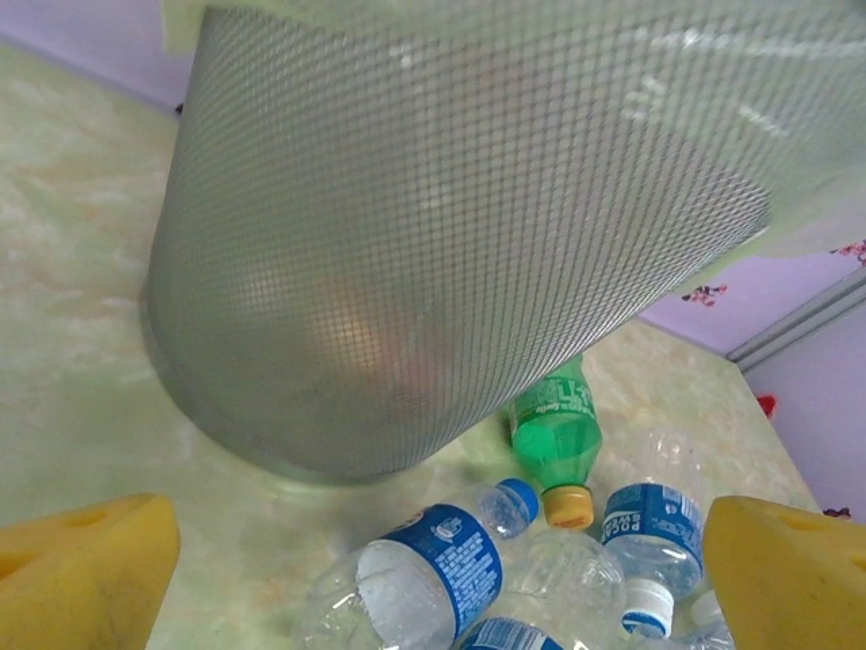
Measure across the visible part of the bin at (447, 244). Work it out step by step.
Physical span ≈ 24.7 cm
Edge pixels: (154, 241), (748, 241)
Apparent span = 748 − 154 = 594 px
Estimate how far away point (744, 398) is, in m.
0.708
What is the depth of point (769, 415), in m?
0.773
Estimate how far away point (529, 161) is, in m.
0.139
